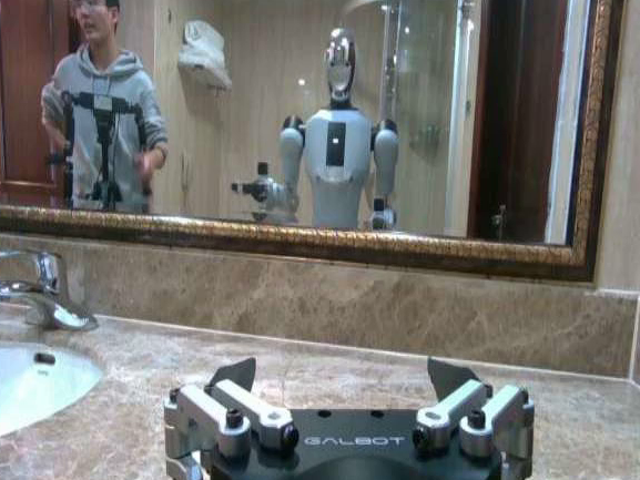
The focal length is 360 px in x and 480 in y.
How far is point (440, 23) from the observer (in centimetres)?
219.8

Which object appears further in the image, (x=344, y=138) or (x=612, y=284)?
(x=344, y=138)

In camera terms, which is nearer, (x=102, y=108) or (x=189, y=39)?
(x=102, y=108)

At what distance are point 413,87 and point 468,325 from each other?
1.835m

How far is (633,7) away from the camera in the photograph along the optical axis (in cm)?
63.5

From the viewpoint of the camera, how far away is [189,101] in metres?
2.409

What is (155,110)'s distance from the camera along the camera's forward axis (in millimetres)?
1600

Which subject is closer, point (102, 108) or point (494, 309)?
point (494, 309)

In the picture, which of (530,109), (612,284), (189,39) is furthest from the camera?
(189,39)

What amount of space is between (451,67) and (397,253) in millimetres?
1842

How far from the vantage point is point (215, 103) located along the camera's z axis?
2685 mm

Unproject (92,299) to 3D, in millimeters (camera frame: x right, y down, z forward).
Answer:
(-508, 100, 803)

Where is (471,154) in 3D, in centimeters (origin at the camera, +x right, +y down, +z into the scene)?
(68.2, -28.8, 162.1)

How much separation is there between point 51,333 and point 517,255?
3.004ft

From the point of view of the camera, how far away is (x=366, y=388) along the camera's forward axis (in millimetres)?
573

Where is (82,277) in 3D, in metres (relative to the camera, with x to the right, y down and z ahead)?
(-0.532, 0.063, 0.806)

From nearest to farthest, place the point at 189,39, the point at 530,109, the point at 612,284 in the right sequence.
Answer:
the point at 612,284, the point at 530,109, the point at 189,39

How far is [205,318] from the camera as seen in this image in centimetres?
76.1

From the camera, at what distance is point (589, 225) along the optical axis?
0.647 m

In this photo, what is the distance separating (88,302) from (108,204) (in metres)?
0.837

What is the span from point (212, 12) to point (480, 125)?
80.75 inches

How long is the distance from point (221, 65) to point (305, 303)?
2144 mm

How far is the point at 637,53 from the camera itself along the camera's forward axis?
61.9 cm
